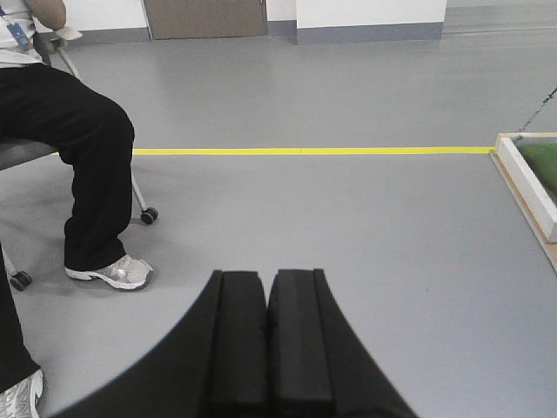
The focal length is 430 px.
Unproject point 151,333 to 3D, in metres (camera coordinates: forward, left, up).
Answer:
(1.167, 0.321, -0.392)

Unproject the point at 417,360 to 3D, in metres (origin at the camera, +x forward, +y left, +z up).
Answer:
(1.040, -0.350, -0.414)

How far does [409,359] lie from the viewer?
1.046m

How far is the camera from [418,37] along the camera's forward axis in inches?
116.59

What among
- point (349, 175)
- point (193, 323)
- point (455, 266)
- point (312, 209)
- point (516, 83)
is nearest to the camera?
point (193, 323)

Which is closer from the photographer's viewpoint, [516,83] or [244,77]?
[516,83]

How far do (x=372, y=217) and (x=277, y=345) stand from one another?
1431mm

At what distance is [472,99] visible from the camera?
2161 millimetres

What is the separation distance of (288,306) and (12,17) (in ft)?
4.793

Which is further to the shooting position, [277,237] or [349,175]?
[349,175]

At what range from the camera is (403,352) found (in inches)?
41.75

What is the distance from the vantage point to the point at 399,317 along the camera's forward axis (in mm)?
1144

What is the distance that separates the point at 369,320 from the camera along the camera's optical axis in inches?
44.94

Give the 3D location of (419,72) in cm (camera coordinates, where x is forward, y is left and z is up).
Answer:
(248.8, -84.9, 66.1)

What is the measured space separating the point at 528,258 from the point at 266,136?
1.169 metres

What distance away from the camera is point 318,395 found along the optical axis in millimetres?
82

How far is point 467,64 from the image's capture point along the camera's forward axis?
8.306 ft

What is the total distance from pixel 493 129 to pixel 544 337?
1.093m

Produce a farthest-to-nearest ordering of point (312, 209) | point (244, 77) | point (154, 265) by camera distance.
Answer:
1. point (244, 77)
2. point (312, 209)
3. point (154, 265)

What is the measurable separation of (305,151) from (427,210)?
60.3cm

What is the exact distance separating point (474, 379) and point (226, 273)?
3.499 ft

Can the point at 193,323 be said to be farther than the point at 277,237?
No

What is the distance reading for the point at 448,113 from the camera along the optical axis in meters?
2.064
